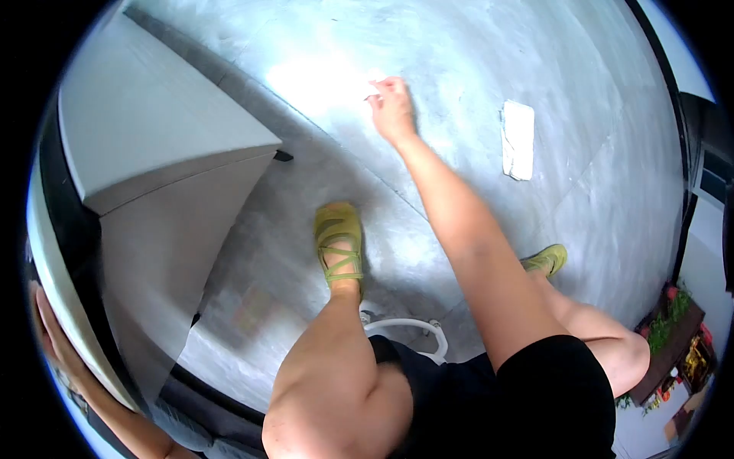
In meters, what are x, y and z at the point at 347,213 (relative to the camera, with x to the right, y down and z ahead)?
(-0.069, -0.047, 0.437)

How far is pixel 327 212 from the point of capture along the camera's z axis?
435mm

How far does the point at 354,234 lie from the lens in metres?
0.45

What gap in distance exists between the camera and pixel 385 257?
1.717ft

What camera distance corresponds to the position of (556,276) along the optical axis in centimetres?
60.3

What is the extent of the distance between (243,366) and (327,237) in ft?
2.31

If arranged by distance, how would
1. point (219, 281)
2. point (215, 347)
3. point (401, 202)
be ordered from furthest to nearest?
point (215, 347) > point (219, 281) > point (401, 202)

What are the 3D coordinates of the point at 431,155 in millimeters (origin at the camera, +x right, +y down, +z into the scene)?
(73, -126, 336)

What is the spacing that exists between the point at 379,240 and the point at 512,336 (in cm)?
35.6

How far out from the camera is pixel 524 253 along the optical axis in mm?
545

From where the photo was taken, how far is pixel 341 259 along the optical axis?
46.0 cm

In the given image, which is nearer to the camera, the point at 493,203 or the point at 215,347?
the point at 493,203

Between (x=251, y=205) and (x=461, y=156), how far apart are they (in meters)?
0.46

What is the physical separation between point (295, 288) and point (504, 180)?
561 millimetres

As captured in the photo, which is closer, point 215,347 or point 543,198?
point 543,198

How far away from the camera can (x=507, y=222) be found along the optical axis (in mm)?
505

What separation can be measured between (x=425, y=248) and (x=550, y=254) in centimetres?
36.2

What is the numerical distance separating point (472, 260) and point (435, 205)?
3.63 inches

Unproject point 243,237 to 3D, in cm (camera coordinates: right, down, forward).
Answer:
(-33.9, -0.1, 49.3)

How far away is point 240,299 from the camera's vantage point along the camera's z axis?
57.1 cm

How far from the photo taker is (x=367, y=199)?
469mm

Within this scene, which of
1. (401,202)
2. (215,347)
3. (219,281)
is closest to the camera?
(401,202)
